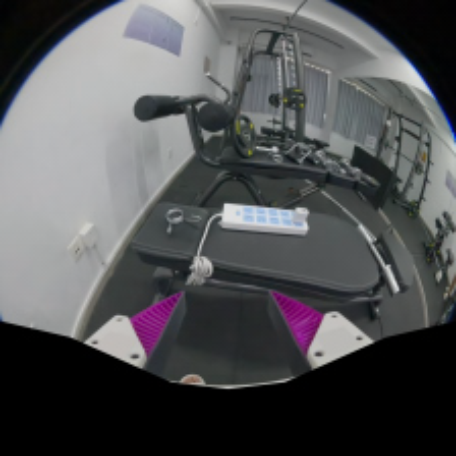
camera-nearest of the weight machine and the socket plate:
socket plate
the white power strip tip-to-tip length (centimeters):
28.7
